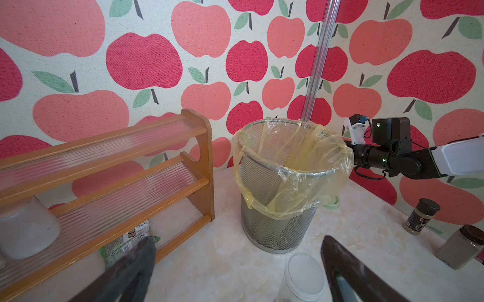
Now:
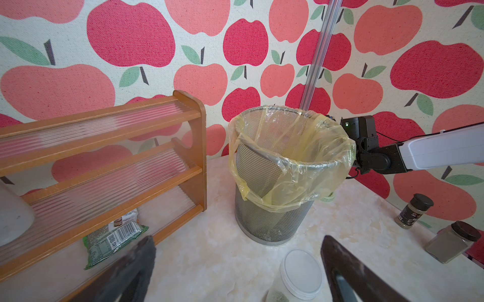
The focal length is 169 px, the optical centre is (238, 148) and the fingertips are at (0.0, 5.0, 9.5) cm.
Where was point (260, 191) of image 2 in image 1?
[264, 199]
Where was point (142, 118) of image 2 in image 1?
[154, 136]
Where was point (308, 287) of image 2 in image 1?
[311, 289]
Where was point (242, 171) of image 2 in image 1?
[246, 181]
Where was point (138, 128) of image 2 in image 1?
[150, 146]
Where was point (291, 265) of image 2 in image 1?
[294, 268]
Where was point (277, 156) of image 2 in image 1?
[277, 166]
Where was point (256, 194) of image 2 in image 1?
[261, 203]
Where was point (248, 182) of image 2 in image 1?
[253, 191]
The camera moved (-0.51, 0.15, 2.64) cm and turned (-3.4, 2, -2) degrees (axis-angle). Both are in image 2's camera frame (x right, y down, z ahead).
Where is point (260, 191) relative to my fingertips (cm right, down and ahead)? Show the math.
Same point in image 1: (264, 199)
Lens distortion: small
With the camera's turn undone = (264, 199) rotated by (3.4, -2, 2) degrees = (256, 189)
Parallax in x = 256 - 260 = -4 px, too small to triangulate
Depth ≈ 31.7 cm
Right of the camera ≈ 4.1 cm
Down from the camera ≈ 7.6 cm
Offset = (right, down, depth) - fingertips = (4.1, 7.6, 31.7) - (0.0, 5.0, 9.5) = (4.1, 2.6, 22.2) cm
Between the fingers? no
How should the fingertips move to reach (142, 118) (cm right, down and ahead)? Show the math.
Same point in image 1: (154, 136)
Lens distortion: small
With the camera's turn undone = (154, 136) rotated by (3.4, -2, 2) degrees = (147, 122)
Parallax in x = 147 - 142 = 5 px, too small to triangulate
Depth ≈ 28.5 cm
Right of the camera ≈ -16.2 cm
Down from the camera ≈ -4.6 cm
Offset = (right, down, depth) - fingertips = (-16.2, -4.6, 28.5) - (0.0, 5.0, 9.5) = (-16.2, -9.6, 19.0) cm
Between the fingers? no
